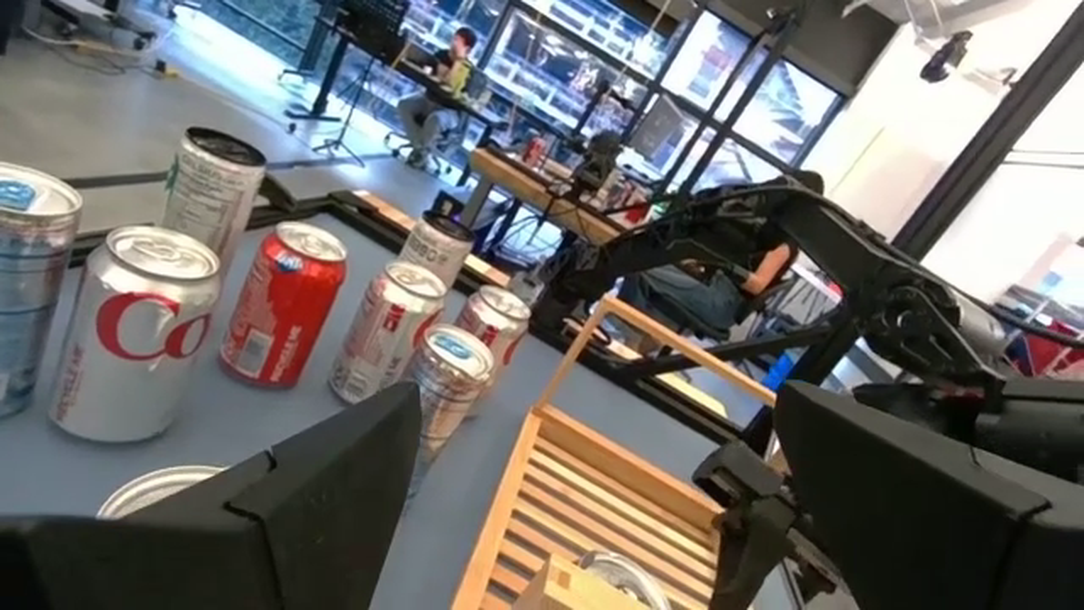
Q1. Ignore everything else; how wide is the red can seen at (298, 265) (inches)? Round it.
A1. ~2 inches.

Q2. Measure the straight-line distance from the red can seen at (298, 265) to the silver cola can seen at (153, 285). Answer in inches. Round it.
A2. ~4 inches.

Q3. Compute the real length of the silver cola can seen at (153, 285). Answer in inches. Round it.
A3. ~5 inches.

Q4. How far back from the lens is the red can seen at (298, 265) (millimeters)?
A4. ~384 millimeters.

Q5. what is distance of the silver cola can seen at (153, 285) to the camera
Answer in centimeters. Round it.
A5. ~29 centimeters.

